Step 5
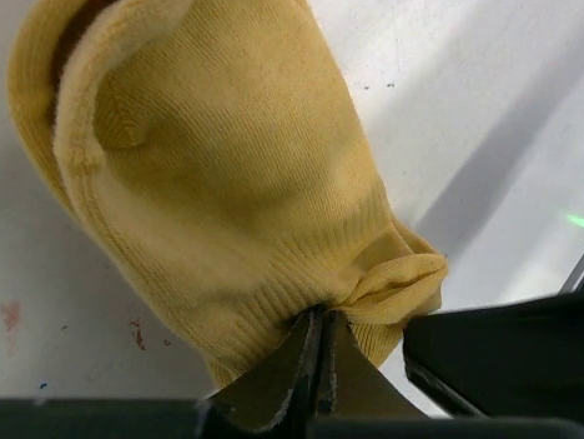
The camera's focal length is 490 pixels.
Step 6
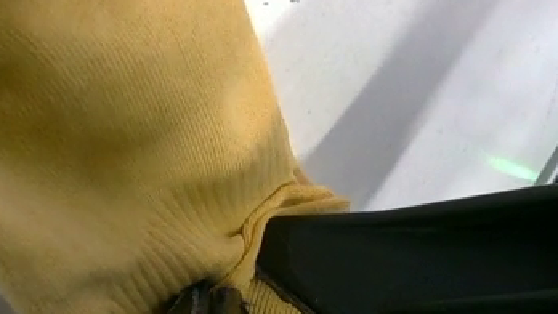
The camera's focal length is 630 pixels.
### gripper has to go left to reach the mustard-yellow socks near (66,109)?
yep

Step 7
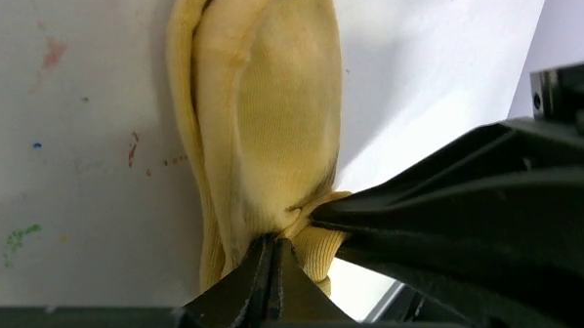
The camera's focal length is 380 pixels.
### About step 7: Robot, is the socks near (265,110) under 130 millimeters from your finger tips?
yep

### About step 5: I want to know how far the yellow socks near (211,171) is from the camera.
around 105 millimeters

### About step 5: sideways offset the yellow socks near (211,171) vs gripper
left by 23 millimeters

